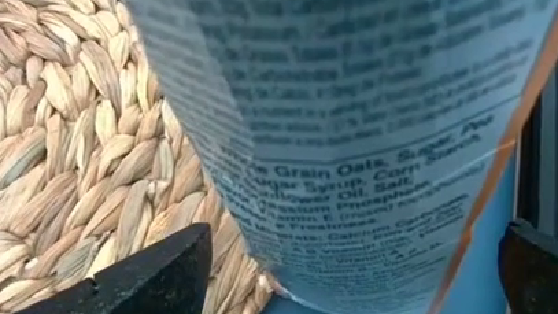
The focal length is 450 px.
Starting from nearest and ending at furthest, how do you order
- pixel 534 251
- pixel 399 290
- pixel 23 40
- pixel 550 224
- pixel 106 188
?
1. pixel 534 251
2. pixel 399 290
3. pixel 550 224
4. pixel 106 188
5. pixel 23 40

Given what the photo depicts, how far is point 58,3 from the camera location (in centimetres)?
24.8

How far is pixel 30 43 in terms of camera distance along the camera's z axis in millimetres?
234

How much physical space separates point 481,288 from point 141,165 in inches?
5.86

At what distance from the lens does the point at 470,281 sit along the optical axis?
16.9 centimetres

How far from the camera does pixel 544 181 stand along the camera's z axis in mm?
176

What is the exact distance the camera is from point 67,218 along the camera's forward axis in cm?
18.2

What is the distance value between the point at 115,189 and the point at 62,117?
5.1 cm

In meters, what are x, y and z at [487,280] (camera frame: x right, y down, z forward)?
(0.084, 0.049, 0.170)

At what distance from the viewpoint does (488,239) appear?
7.01 inches

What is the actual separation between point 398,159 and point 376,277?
0.149ft

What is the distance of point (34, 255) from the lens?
0.175 metres

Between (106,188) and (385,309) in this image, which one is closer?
(385,309)

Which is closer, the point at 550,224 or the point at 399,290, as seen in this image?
the point at 399,290

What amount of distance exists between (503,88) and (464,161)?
1.5 centimetres

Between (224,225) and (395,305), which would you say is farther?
(224,225)

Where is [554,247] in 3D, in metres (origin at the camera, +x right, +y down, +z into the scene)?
(0.055, 0.018, 0.084)

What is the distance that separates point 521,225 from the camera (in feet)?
0.320

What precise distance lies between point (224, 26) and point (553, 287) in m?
0.077

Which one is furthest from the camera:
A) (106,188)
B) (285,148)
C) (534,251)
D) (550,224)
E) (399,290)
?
(106,188)

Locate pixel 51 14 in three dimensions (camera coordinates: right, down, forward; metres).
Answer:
(-0.121, -0.076, 0.244)

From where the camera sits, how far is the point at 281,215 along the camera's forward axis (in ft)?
0.271
